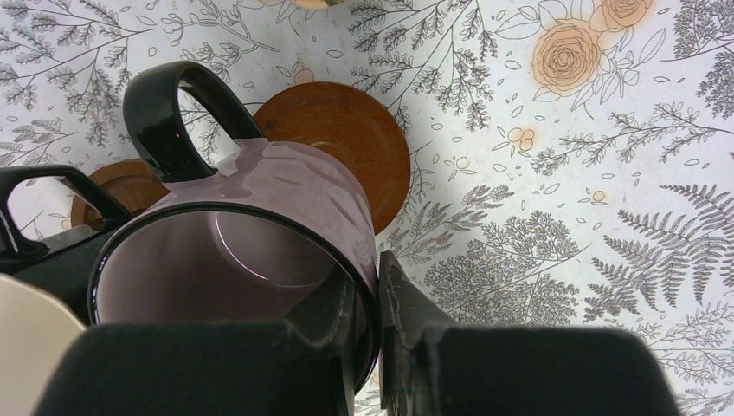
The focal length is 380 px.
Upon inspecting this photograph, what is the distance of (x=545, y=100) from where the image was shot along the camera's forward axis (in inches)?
8.97

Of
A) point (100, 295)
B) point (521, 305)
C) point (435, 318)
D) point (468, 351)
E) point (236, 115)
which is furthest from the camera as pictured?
point (521, 305)

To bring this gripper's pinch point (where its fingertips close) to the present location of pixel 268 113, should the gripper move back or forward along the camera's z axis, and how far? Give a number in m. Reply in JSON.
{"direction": "forward", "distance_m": 0.077}

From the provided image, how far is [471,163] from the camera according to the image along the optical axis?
243 mm

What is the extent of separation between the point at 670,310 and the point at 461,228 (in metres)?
0.171

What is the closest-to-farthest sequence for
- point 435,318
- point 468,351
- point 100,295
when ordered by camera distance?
1. point 468,351
2. point 435,318
3. point 100,295

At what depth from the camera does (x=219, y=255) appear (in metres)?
0.154

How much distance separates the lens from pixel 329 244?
9.9cm

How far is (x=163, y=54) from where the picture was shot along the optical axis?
22.8 cm

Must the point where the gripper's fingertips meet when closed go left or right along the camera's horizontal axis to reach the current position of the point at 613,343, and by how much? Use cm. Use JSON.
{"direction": "right", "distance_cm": 2.3}

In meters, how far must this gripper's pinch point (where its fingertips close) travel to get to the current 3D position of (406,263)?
0.124

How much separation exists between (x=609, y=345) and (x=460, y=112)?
0.708 ft

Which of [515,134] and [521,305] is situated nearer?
[515,134]

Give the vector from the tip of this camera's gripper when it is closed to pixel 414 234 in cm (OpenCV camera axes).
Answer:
(3.1, -0.3, 11.2)

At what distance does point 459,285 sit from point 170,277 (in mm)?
198

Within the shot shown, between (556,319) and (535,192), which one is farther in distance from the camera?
(556,319)

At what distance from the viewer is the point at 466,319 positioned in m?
0.284

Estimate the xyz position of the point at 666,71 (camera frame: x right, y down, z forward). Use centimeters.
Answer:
(17.5, -8.3, 21.9)

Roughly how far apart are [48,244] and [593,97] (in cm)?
30.4

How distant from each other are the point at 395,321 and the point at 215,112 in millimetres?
92

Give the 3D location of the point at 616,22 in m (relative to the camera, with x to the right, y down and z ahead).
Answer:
(0.141, -0.108, 0.212)

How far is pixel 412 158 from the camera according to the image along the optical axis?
244 mm

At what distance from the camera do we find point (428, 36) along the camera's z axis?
21.9 cm

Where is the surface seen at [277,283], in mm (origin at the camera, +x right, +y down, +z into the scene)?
(-41, 31, 163)

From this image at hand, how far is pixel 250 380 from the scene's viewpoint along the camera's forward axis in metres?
0.031

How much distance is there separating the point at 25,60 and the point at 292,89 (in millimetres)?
173

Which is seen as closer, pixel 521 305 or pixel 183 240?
pixel 183 240
